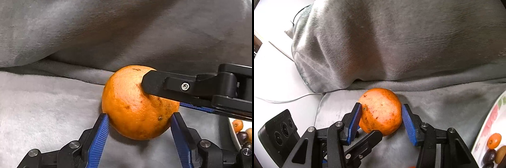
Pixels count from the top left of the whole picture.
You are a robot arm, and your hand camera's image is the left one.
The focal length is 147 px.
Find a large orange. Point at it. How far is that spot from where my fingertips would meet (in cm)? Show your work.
Where the fingertips would meet: at (140, 116), depth ≈ 13.1 cm
Large orange: at (133, 105), depth ≈ 11.6 cm
Ahead = object depth - fingertip depth = 11.6 - 13.1 = -1.5 cm
Right of the fingertips ≈ -0.5 cm
Down from the fingertips ≈ -1.3 cm
Total distance = sqrt(ahead^2 + right^2 + down^2) = sqrt((-1.5)^2 + (-0.5)^2 + (-1.3)^2) = 2.0 cm
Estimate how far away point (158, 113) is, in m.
0.119
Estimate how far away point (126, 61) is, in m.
0.196
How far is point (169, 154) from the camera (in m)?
0.152
